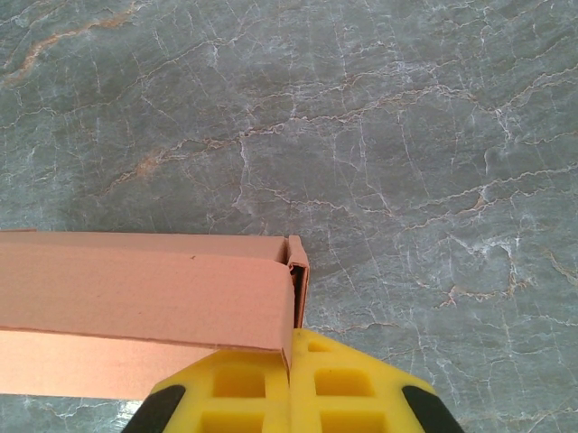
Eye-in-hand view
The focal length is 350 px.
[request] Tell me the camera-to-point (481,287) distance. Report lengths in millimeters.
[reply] 190
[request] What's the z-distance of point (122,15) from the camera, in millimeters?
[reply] 228
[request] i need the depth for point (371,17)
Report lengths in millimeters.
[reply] 207
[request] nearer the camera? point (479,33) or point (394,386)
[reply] point (394,386)
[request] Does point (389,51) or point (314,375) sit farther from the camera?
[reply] point (389,51)
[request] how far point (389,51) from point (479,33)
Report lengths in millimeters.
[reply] 50
